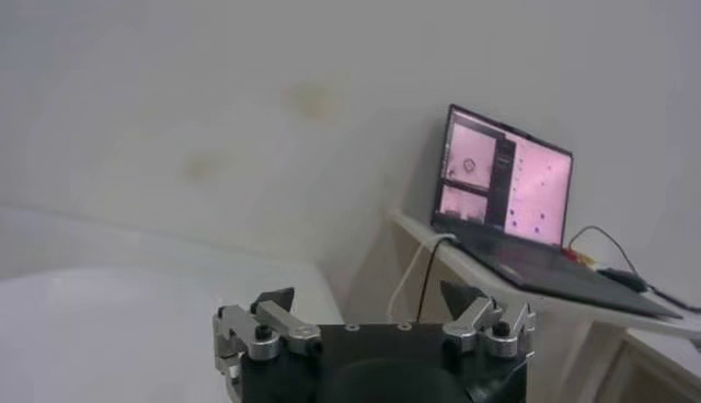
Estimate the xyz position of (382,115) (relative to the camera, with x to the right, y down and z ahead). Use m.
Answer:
(0.060, -0.188, 0.733)

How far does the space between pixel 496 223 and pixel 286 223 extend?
1.440ft

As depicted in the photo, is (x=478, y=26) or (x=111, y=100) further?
(x=478, y=26)

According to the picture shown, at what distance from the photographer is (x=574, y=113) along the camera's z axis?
859 mm

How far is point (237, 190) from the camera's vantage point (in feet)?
2.25

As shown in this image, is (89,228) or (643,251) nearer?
(89,228)

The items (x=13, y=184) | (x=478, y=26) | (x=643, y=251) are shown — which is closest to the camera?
(x=13, y=184)

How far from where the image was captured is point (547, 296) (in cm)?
49.1

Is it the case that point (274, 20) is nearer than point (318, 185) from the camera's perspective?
Yes

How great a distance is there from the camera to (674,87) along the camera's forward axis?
0.93m

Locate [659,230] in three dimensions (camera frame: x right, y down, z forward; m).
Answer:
(0.908, 0.066, 1.056)

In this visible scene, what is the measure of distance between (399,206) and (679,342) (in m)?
0.97

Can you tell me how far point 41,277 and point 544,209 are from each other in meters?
0.89

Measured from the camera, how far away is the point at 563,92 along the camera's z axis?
837mm

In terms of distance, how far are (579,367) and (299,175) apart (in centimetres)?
78.2

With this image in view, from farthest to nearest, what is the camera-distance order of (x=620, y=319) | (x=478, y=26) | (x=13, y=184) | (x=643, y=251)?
1. (x=643, y=251)
2. (x=478, y=26)
3. (x=13, y=184)
4. (x=620, y=319)

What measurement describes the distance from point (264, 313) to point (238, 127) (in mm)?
555

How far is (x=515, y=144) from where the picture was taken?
0.80m

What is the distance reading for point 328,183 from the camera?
2.419 feet

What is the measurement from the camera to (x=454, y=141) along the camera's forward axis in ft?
2.42

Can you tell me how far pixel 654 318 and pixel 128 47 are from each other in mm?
950

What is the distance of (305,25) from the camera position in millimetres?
646

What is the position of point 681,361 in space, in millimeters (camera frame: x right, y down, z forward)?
(814, 380, 887)
